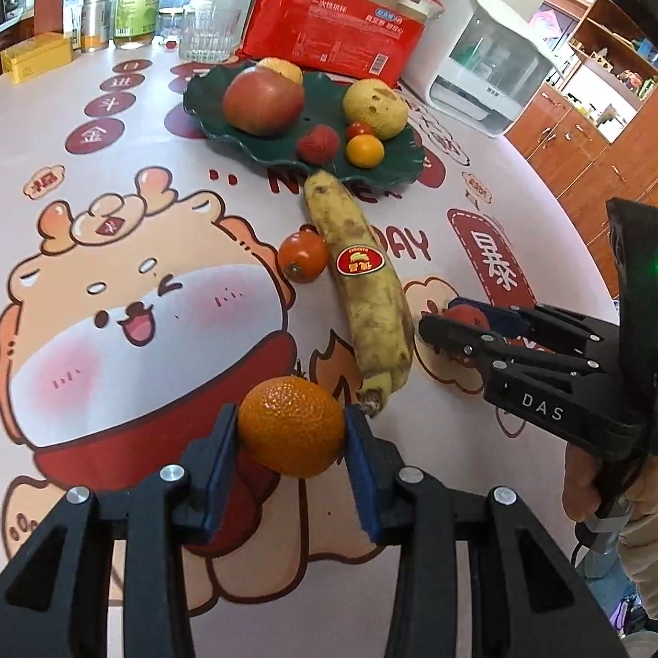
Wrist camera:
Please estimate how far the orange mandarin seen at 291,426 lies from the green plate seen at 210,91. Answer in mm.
~302 mm

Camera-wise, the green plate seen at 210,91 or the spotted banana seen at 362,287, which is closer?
the spotted banana

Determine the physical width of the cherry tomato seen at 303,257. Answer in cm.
~3.0 cm

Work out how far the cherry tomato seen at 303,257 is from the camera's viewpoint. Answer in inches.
~6.7 in

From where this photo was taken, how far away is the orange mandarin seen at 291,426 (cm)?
~10.0 cm

